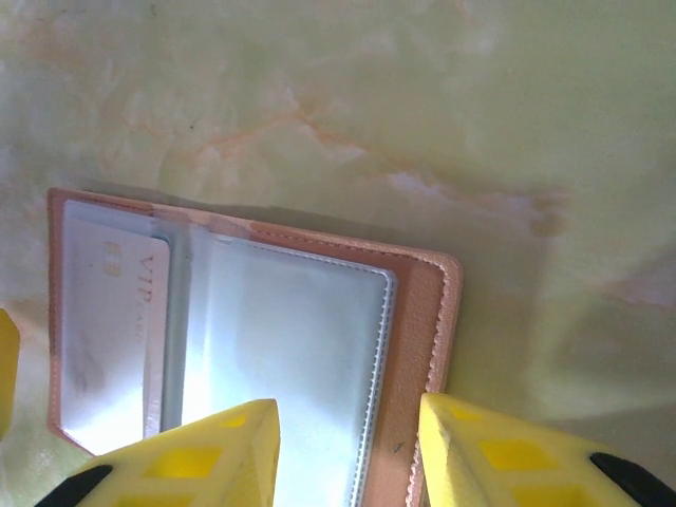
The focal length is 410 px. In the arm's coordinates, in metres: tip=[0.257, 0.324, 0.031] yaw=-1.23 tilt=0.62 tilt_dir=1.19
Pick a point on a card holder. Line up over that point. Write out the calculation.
Card holder: at (417, 317)
Going straight down, the gripper lands at: (374, 394)
Gap right in the image ≈ 0.010 m
Gap up in the image ≈ 0.020 m
Image right, in the arm's axes = (cos(yaw), sin(yaw)) = (cos(-1.23), sin(-1.23)) = (0.334, -0.942)
Image up, in the arm's axes = (-sin(yaw), cos(yaw)) = (0.942, 0.334)
Move = gap right × image right + gap up × image up = 0.010 × (0.334, -0.942) + 0.020 × (0.942, 0.334) = (0.022, -0.003) m
New position = tip + move = (0.257, 0.324) + (0.022, -0.003) = (0.279, 0.321) m
Length of the move = √(0.022² + (-0.003)²) = 0.022 m
Already lined up (within 0.02 m)? 0.022 ≥ 0.02, so no
